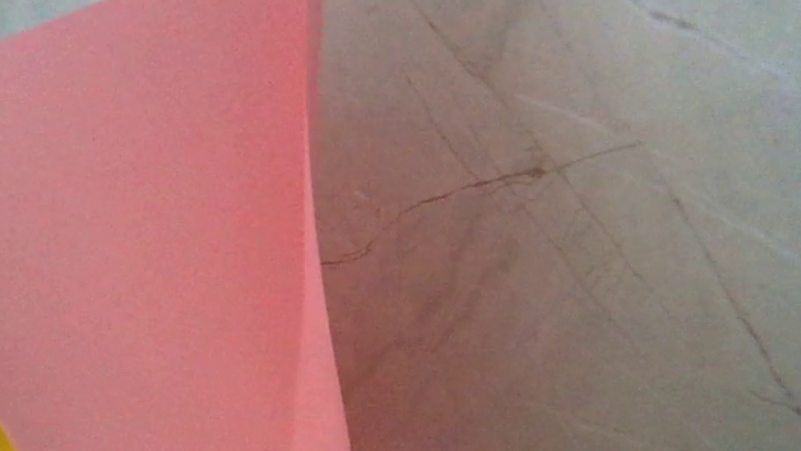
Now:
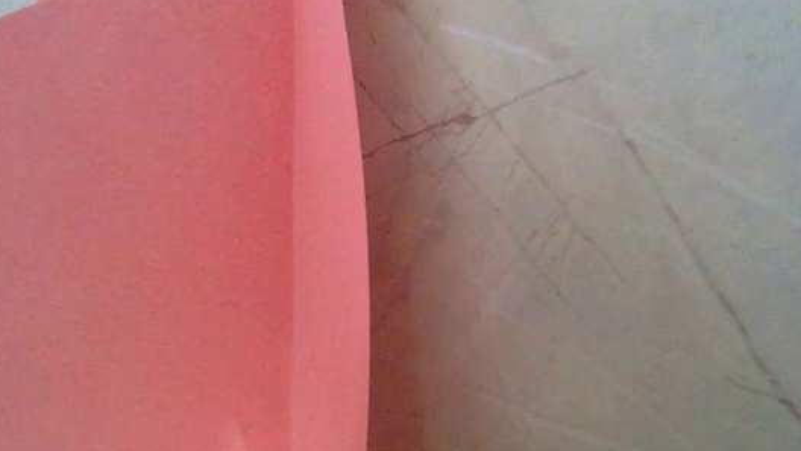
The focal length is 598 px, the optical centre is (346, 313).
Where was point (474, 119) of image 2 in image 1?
[543, 172]
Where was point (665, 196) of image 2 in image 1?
[704, 244]
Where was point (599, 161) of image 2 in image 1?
[651, 214]
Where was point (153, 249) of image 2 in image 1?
[239, 266]
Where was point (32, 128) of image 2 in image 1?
[134, 154]
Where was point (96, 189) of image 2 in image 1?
[189, 210]
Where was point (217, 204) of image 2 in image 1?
[301, 229]
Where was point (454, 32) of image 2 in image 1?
[531, 102]
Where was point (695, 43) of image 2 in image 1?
[733, 128]
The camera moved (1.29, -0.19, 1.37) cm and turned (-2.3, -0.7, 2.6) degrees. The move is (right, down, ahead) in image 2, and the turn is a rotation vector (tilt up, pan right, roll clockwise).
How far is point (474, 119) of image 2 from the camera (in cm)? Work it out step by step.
In image 1: (543, 172)
Lens distortion: small
Corrected for the turn = (543, 172) rotated by (2.3, 0.7, -2.6) degrees = (546, 137)
Disparity in x = 546 - 474 = 72 px
Pixels from centre = 546 - 346 = 200 px
Depth = (focal length * move right - pixels from centre * move ahead) / disparity = (598 * 1.29 - 200 * 1.37) / 72 = (771.42 - 274) / 72 = 497.42 / 72 = 6.9 cm
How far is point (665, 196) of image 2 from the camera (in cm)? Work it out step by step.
In image 1: (704, 244)
Lens distortion: small
Corrected for the turn = (704, 244) rotated by (2.3, 0.7, -2.6) degrees = (712, 202)
Disparity in x = 712 - 665 = 47 px
Pixels from centre = 712 - 346 = 366 px
Depth = (focal length * move right - pixels from centre * move ahead) / disparity = (598 * 1.29 - 366 * 1.37) / 47 = (771.42 - 501.42) / 47 = 270 / 47 = 5.7 cm
